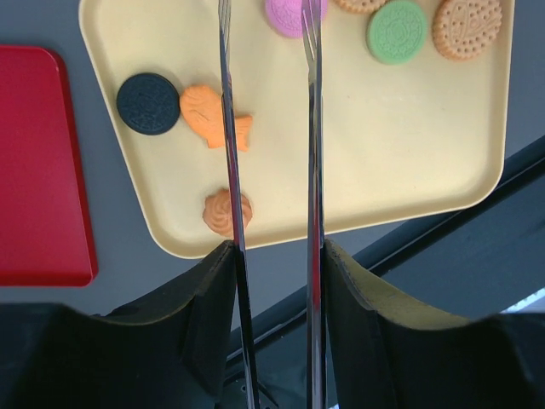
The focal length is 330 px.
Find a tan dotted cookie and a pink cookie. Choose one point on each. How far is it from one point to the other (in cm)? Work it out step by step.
Tan dotted cookie: at (466, 25), depth ~ 24.3 cm
Pink cookie: at (285, 15), depth ~ 24.0 cm
Gap in the image plane ~ 13.4 cm
Depth gap = 24.3 - 24.0 = 0.3 cm
Distance = sqrt(gap in the image plane**2 + depth gap**2) = sqrt(13.4**2 + 0.3**2) = 13.4 cm
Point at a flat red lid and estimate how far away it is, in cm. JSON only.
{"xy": [34, 170], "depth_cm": 27.5}
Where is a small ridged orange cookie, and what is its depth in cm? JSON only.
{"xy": [217, 213], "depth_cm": 28.5}
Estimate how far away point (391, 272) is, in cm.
33.1
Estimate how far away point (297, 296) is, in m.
0.345
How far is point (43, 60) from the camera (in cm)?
24.5
